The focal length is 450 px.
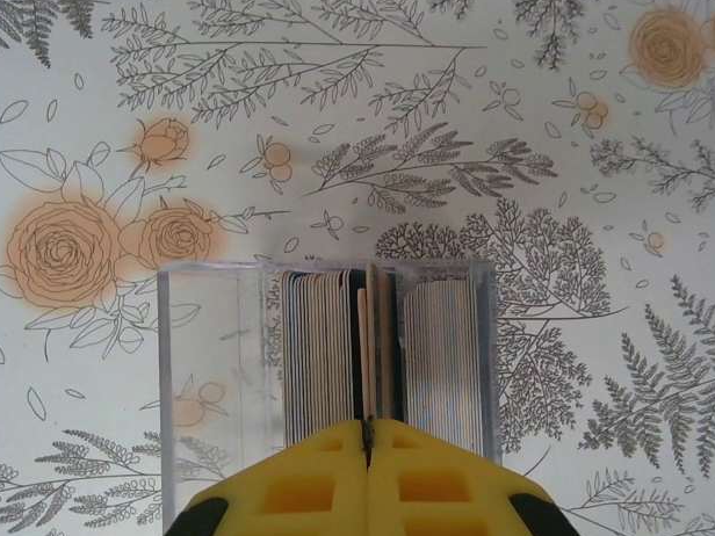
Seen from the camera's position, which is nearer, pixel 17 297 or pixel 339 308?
pixel 339 308

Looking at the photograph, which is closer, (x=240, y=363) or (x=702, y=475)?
(x=240, y=363)

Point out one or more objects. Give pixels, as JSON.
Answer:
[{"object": "clear tray", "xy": [208, 342]}]

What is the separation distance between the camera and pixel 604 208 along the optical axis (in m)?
0.205

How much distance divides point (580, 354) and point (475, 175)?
9.2 cm

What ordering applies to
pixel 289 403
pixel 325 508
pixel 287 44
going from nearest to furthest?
1. pixel 325 508
2. pixel 289 403
3. pixel 287 44

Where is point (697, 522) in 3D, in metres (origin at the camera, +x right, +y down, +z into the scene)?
(0.154, 0.116, 0.202)

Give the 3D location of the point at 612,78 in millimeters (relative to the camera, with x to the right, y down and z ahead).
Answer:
(120, -89, 210)

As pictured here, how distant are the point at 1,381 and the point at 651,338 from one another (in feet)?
0.885

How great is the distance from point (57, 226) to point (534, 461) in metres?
0.217

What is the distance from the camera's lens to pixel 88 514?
0.168 m

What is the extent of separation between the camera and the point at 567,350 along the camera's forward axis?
7.81 inches

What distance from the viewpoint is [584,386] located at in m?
0.198

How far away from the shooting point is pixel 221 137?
184mm

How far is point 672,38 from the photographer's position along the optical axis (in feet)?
0.709

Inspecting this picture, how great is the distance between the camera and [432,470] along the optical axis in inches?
2.75

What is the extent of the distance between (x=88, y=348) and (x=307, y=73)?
0.459 ft

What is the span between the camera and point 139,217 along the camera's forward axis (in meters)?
0.177
